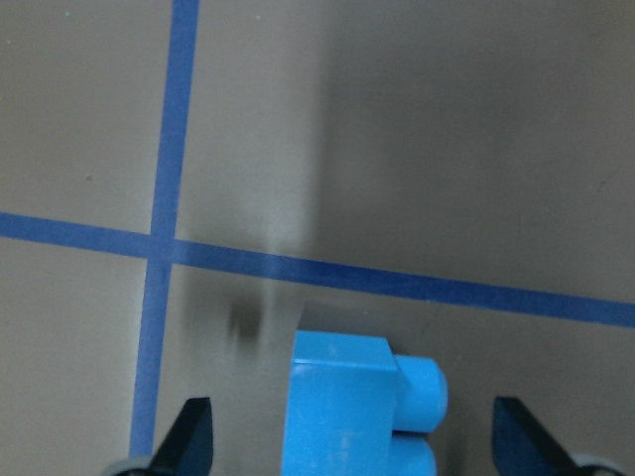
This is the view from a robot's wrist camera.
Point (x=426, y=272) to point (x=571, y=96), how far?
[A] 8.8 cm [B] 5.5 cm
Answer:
A
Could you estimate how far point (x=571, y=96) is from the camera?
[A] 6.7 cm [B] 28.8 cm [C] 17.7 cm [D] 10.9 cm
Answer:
C
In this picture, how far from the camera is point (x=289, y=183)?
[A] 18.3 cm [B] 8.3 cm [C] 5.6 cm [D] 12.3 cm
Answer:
A
